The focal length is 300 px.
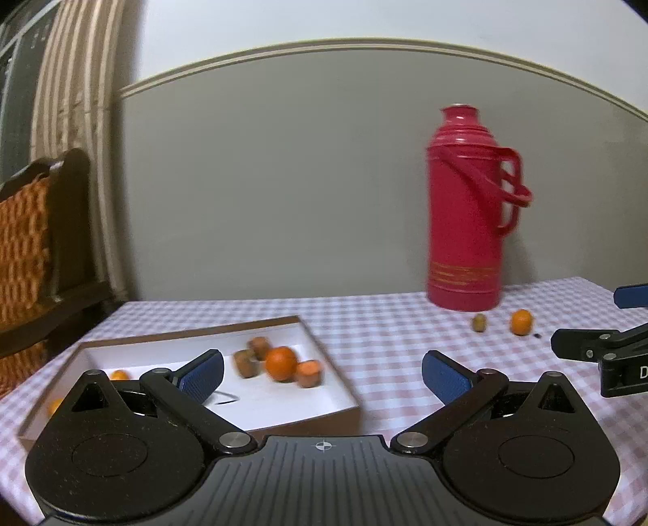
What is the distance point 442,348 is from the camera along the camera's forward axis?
0.38 m

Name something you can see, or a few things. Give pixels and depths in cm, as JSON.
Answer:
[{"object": "brownish-green fruit", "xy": [479, 322], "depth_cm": 40.8}, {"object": "tall red thermos", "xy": [470, 210], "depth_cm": 44.8}, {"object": "orange", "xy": [280, 362], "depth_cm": 32.1}]

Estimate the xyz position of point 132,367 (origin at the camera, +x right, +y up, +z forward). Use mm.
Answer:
(-268, -123, 349)

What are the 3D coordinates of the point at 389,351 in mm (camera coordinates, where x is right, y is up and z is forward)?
(86, -97, 394)

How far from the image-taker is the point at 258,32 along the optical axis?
0.52m

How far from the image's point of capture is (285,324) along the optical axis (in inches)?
16.07

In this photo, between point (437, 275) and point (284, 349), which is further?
point (437, 275)

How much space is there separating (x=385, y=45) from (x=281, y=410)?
27.74 inches

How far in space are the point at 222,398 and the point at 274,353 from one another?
79mm

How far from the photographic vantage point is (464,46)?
49.1 cm

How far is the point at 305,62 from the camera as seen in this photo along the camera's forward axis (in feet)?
1.73

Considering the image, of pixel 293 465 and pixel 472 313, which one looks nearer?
pixel 293 465

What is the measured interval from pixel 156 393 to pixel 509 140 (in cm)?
75.3

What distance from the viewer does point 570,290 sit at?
0.52 metres

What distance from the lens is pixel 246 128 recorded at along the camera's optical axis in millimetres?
572

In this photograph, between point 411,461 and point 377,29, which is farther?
point 377,29

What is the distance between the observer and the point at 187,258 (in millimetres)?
652

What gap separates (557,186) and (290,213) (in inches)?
25.78
